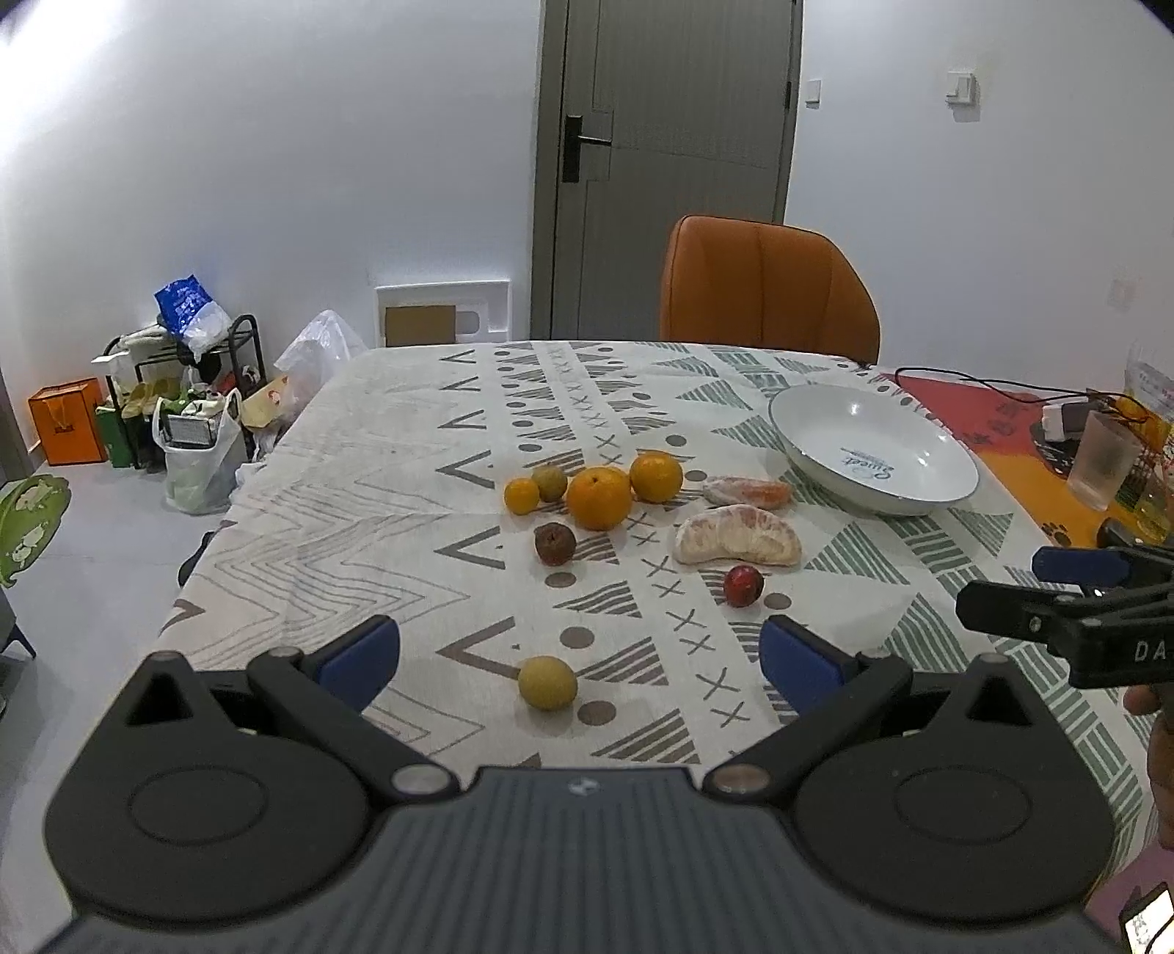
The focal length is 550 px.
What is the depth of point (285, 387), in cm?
153.5
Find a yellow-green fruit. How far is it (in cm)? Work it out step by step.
Position in the image: (548, 684)
Edge pixels: (518, 683), (577, 683)
Span in the image = 577 - 518 = 59 px
Physical span ≈ 2.7 cm
Distance from the camera = focal length * physical span / span in the image = 550 * 2.7 / 59 = 25.2 cm
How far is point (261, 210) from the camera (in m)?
1.43
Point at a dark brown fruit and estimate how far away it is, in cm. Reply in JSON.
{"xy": [552, 538], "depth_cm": 32.8}
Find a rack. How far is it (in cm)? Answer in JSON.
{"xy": [242, 332], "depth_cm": 158.4}
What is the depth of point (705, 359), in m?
0.64
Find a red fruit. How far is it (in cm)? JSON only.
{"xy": [743, 581], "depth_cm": 30.1}
